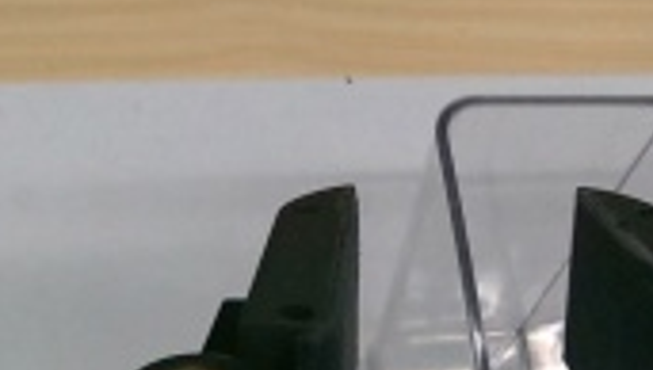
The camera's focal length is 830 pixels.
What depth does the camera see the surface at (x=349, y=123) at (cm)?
It's roughly 26.0 centimeters from the lens.
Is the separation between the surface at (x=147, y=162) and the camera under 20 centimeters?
nope
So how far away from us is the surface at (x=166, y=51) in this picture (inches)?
It's roughly 11.7 inches from the lens.
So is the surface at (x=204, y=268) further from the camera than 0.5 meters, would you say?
nope
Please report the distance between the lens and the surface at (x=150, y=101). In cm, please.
Its depth is about 26.0 centimeters.
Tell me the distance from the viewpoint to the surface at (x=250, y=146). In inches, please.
It's 10.0 inches away.
